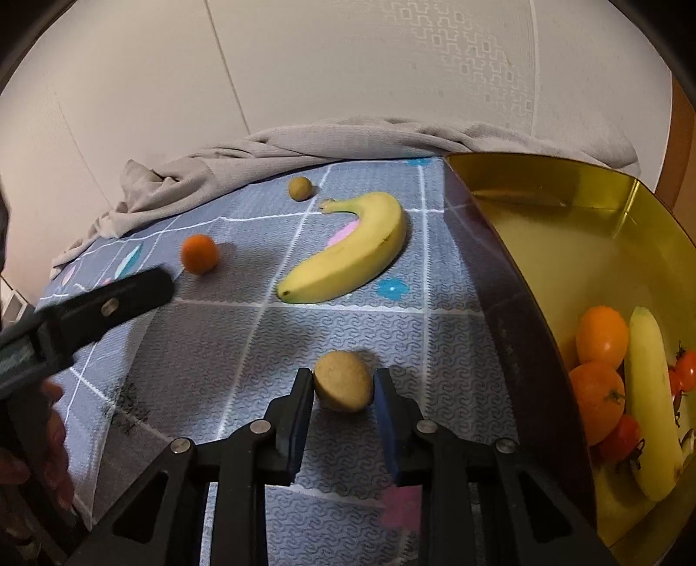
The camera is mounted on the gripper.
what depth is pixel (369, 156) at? 0.277m.
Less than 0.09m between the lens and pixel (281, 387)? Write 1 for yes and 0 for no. 0
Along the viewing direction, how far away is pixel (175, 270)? 0.225m.
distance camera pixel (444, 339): 0.139m.
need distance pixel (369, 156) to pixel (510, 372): 0.271m.
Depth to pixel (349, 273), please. 0.155m.
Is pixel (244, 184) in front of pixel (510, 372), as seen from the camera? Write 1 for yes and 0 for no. 0
